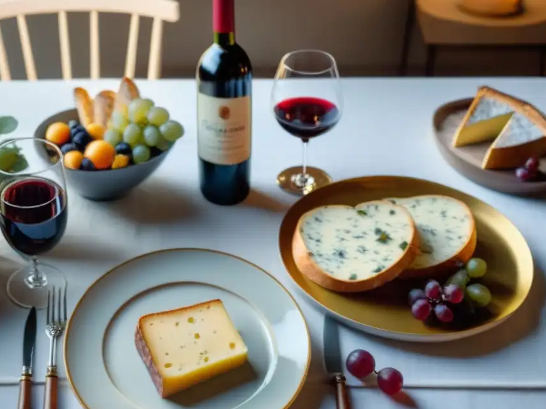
Query: the camera and the wine glass with red wine @ 30,214 less than 250 cm apart?
Result: yes
Query: How much distance separates the camera from the white ceramic plate @ 206,401? A rough figure will do.
Result: around 107 cm
Query: What distance is there between the silver fork @ 53,372 and the wine glass with red wine @ 30,214? A rough figure will do.
Result: around 18 cm
Query: Estimate how far from the lens the silver fork @ 53,372 is. A rough figure will do.
Result: around 108 cm
Query: What's the camera's distance to the dinner knife @ 339,387? A rough figure will do.
Result: around 107 cm
